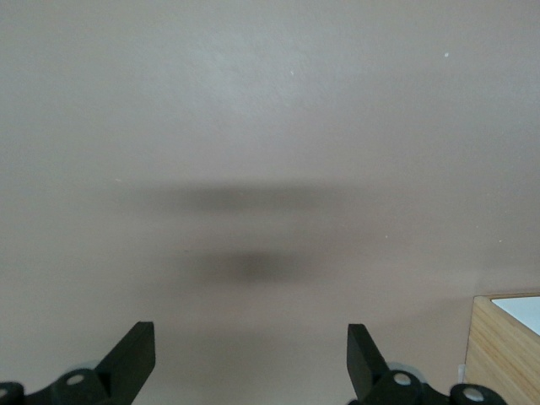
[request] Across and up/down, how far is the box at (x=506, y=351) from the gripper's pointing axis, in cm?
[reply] The in-plane displacement from the gripper axis to the box at (x=506, y=351) amounts to 27.9 centimeters to the right and 12.3 centimeters down.
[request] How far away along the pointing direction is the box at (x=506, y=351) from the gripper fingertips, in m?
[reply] Along the tool axis, the box at (x=506, y=351) sits beyond the tool tip by 0.199 meters.
